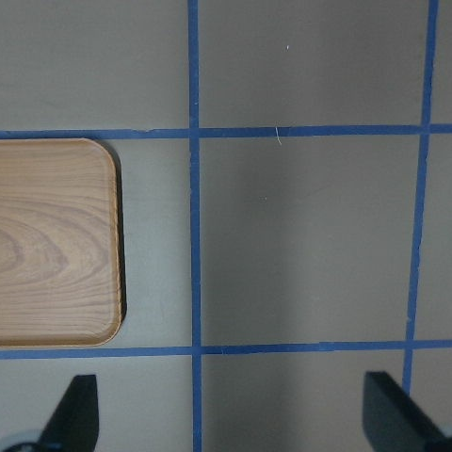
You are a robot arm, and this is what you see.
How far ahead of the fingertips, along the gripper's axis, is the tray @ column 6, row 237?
roughly 30.9 cm
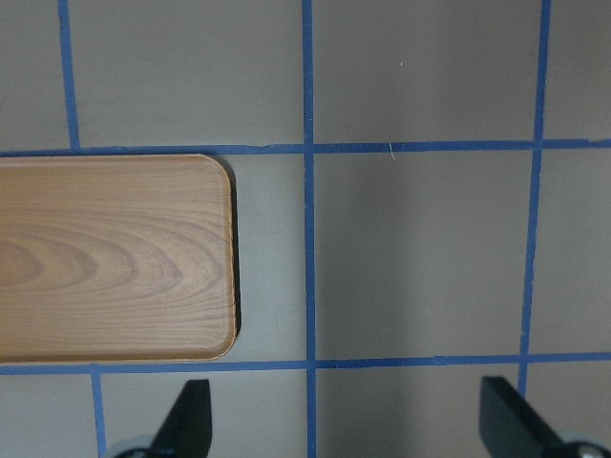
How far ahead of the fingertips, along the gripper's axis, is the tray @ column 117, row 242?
roughly 31.6 cm
